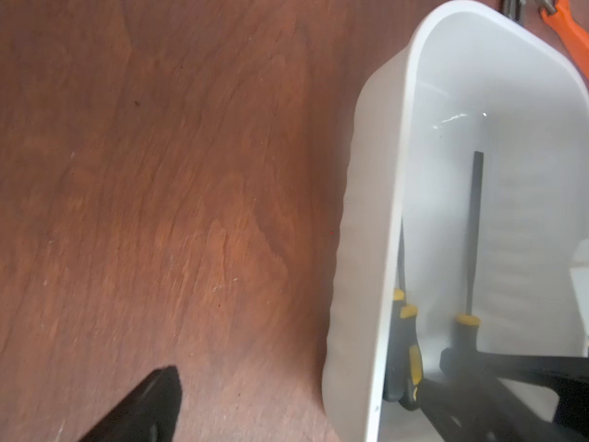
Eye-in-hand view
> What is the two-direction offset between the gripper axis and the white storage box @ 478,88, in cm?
Right by 11.4 cm, up by 3.9 cm
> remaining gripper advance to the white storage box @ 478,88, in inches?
7.2 in
